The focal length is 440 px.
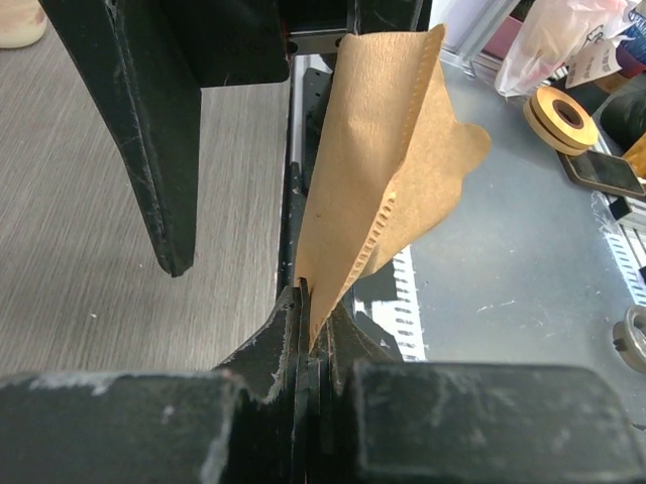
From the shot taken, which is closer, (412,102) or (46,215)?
(412,102)

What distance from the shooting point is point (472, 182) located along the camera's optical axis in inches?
22.03

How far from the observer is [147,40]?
0.12 metres

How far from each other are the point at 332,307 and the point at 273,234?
283 mm

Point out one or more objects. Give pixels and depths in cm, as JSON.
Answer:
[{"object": "brown paper coffee filter", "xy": [377, 171], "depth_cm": 10.5}]

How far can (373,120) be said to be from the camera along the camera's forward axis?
0.353ft

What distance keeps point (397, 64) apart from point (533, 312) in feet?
1.45

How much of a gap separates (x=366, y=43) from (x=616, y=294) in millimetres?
587

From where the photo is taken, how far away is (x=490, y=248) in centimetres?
50.2

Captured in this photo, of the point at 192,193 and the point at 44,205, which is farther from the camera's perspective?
the point at 44,205

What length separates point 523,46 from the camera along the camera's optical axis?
2.259 feet

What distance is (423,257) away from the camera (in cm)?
45.0

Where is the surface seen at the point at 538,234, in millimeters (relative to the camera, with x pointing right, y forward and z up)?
(275, 556, 10)

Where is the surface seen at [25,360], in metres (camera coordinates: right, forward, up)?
(-0.184, 0.266, -0.073)

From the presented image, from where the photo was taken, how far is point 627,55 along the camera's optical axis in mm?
658

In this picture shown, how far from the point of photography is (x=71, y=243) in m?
0.32

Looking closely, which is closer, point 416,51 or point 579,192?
point 416,51

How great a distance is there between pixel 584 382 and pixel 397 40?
0.09 meters
